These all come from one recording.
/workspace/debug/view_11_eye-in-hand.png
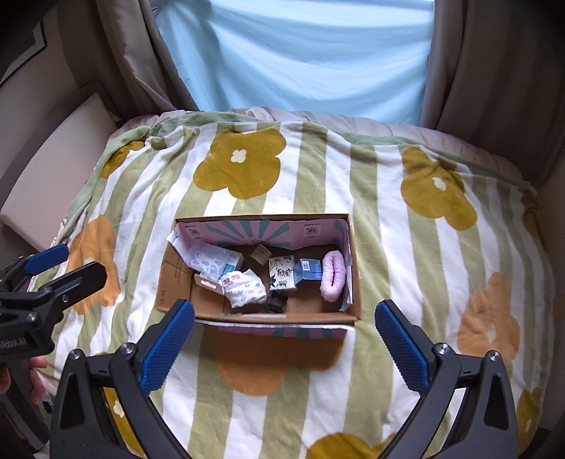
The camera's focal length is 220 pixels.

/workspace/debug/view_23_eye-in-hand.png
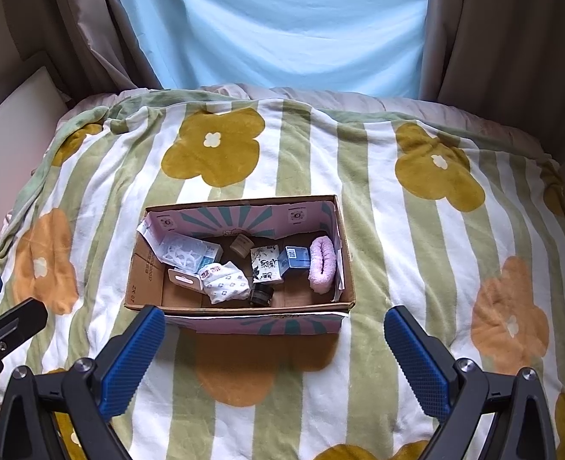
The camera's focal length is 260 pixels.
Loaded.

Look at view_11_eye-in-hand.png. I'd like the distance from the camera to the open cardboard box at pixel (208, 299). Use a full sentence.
Measured from the camera, the open cardboard box at pixel (208, 299) is 40 centimetres away.

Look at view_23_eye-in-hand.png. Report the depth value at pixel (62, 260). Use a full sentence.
As far as I can tell, pixel (62, 260) is 44 centimetres from the camera.

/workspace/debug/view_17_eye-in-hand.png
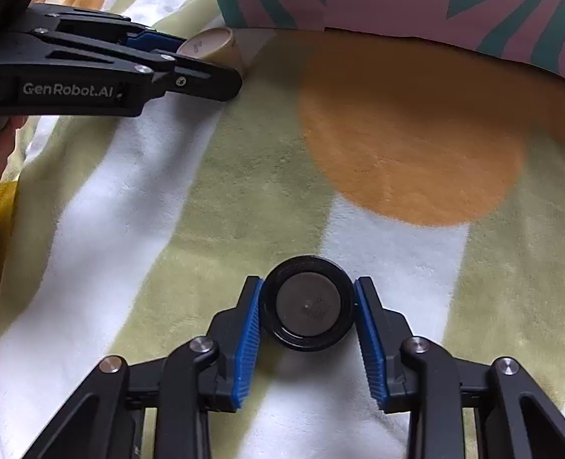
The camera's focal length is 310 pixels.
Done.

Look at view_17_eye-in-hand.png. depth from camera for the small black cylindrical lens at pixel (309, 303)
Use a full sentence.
Seen from the camera, the small black cylindrical lens at pixel (309, 303) lies at a depth of 11 centimetres.

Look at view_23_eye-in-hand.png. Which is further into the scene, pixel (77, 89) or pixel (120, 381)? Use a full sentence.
When pixel (77, 89) and pixel (120, 381) are compared by camera distance, the farther is pixel (77, 89).

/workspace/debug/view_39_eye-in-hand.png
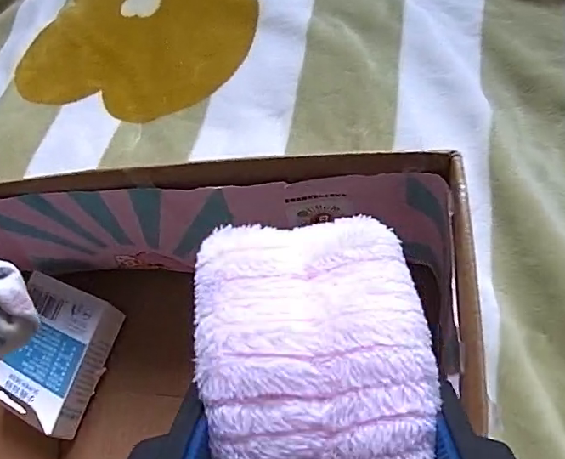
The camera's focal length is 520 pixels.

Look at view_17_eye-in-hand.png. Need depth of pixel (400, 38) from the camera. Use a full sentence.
Seen from the camera, pixel (400, 38) lies at a depth of 16 centimetres.

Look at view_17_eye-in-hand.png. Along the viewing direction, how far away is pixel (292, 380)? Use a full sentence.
The camera sees pixel (292, 380) at a depth of 12 centimetres.

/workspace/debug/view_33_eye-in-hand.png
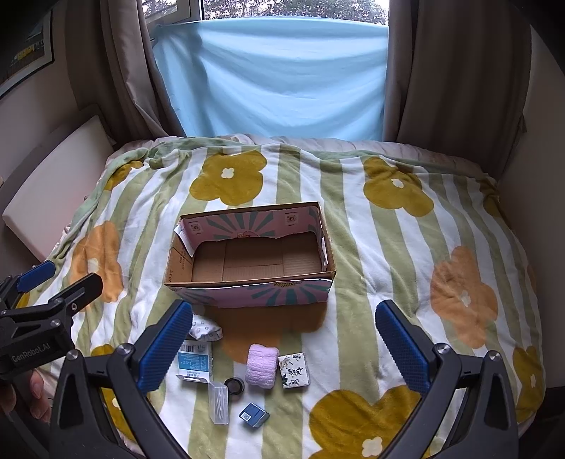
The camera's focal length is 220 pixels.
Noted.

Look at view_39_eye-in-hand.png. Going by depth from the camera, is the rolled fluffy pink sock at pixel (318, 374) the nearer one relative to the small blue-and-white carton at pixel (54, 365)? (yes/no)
yes

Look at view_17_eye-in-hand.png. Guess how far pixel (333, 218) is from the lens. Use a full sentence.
Pixel (333, 218) has a depth from the camera of 14 centimetres.

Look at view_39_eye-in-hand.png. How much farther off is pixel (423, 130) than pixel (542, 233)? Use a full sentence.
From the camera, pixel (423, 130) is more distant than pixel (542, 233) by 5 centimetres.

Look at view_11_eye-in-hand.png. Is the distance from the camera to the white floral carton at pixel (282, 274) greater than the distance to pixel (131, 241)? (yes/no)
no

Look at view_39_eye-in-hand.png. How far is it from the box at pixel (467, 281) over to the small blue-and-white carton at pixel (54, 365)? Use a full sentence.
In the real scene, the box at pixel (467, 281) and the small blue-and-white carton at pixel (54, 365) are separated by 23 centimetres, point to point.

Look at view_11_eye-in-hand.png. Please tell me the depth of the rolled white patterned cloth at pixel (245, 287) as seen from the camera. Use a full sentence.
Seen from the camera, the rolled white patterned cloth at pixel (245, 287) lies at a depth of 36 centimetres.

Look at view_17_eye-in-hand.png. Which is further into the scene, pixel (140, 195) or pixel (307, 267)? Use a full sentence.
Measured from the camera, the farther of pixel (140, 195) and pixel (307, 267) is pixel (140, 195).

